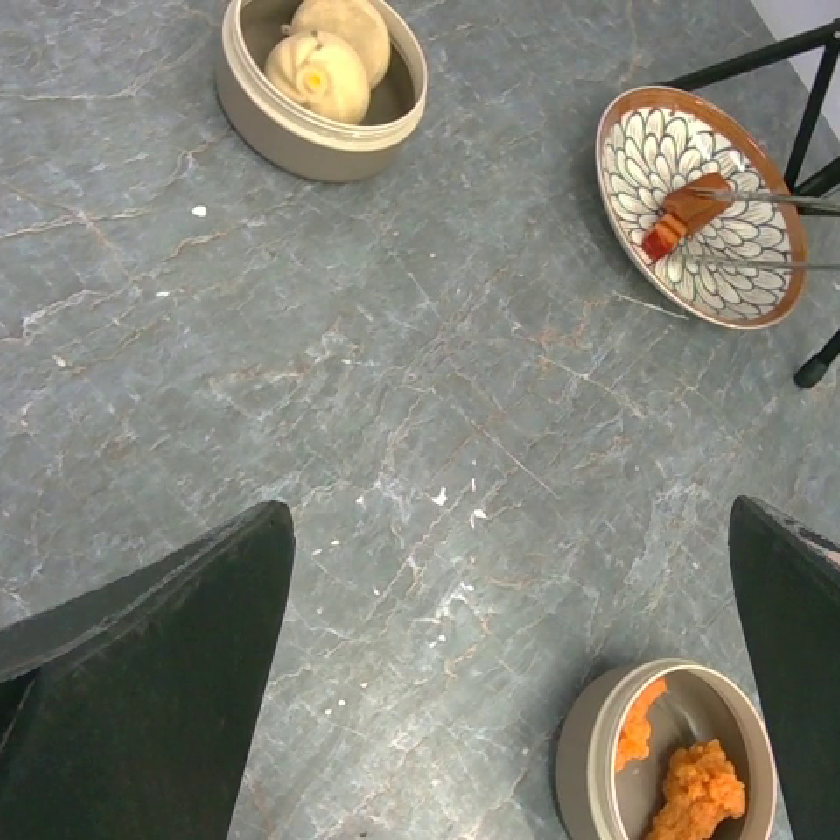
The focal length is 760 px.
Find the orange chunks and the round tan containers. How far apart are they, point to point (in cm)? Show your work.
Orange chunks: pixel (700, 791), depth ~ 40.5 cm
Round tan containers: pixel (289, 137), depth ~ 40.9 cm
Gap across the image ~ 41.8 cm
Depth gap = 40.9 - 40.5 = 0.4 cm
Total distance = sqrt(gap across the image**2 + depth gap**2) = sqrt(41.8**2 + 0.4**2) = 41.8 cm
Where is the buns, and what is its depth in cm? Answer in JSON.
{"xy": [315, 74], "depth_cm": 41.2}
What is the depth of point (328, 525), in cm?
38.7
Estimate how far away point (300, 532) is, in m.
0.379
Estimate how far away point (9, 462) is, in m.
0.327
